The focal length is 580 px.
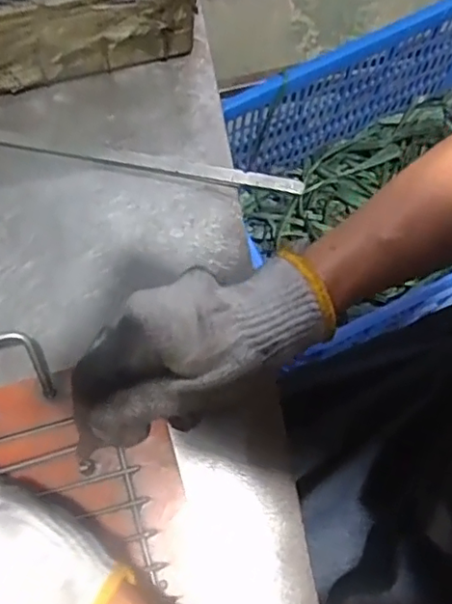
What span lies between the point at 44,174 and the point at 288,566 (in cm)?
31.6

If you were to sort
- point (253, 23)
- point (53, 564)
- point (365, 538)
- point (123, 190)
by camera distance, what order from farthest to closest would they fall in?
point (253, 23) > point (365, 538) > point (123, 190) > point (53, 564)

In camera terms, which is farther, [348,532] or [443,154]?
[348,532]

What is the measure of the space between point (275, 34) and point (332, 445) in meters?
1.020

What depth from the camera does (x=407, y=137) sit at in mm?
1148

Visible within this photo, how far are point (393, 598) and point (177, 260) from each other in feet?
0.984

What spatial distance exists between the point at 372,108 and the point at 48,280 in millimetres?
894

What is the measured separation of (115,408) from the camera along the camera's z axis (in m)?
0.294

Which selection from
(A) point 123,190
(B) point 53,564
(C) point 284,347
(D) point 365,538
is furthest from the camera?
(D) point 365,538

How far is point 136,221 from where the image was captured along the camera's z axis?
1.363 feet

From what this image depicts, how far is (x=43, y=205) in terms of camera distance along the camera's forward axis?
0.416 metres

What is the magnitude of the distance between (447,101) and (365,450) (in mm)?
884

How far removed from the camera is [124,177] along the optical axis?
0.424 meters

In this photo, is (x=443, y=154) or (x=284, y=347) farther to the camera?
(x=443, y=154)

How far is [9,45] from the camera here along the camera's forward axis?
398 mm

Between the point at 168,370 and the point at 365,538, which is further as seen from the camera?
the point at 365,538

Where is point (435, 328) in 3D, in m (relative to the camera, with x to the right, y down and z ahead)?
(0.173, 0.026, 0.507)

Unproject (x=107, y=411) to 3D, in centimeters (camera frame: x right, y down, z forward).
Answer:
(-6.3, 5.8, 29.4)

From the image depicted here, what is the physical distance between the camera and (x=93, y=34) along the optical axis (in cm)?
40.8

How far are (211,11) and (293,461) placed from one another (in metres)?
1.046

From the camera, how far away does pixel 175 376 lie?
29.1 centimetres

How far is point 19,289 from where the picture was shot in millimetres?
397

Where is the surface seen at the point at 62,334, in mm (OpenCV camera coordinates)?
(-113, 24, 387)
